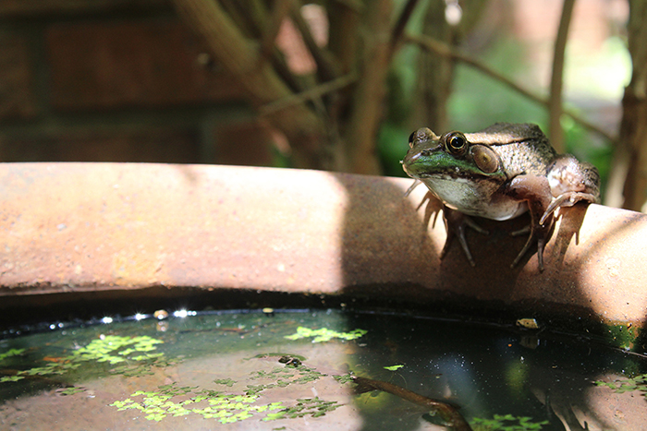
<question>Along the viewing direction, how far away is the frog? A rough figure will do.</question>
<answer>approximately 362 mm</answer>
